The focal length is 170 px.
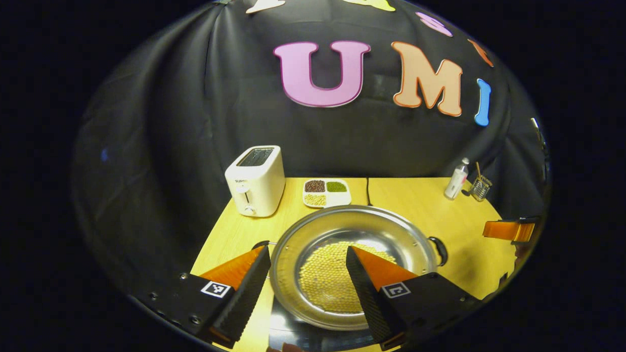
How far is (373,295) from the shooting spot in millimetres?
63

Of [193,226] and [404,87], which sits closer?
[404,87]

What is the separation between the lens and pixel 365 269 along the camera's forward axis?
94 millimetres

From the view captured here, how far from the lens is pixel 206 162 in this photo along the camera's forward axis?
53.6 centimetres

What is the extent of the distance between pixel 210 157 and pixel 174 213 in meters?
0.29

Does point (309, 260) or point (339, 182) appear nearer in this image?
point (309, 260)

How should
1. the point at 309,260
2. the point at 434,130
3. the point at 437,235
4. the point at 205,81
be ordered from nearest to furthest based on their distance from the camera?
the point at 309,260, the point at 437,235, the point at 205,81, the point at 434,130

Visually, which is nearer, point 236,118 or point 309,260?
point 309,260

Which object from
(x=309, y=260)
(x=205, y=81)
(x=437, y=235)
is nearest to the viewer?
(x=309, y=260)

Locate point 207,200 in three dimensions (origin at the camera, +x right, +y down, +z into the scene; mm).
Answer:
(-459, 119, 589)

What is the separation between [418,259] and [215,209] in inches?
30.69

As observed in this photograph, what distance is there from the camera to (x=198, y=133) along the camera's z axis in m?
0.47

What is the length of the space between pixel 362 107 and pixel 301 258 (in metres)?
0.50

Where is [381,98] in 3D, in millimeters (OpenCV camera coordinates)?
(217, -282, 428)

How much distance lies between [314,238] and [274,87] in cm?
50.3

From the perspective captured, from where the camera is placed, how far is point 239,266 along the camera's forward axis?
9.3cm

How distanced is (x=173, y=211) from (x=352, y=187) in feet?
2.25

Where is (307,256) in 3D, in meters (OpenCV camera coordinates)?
(-0.009, 0.172, 0.271)

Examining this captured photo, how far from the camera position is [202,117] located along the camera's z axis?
18.13 inches

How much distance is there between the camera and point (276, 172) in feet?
1.52

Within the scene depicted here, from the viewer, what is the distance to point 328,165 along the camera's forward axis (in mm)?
610

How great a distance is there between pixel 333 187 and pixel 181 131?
22.85 inches

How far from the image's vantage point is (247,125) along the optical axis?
0.52m
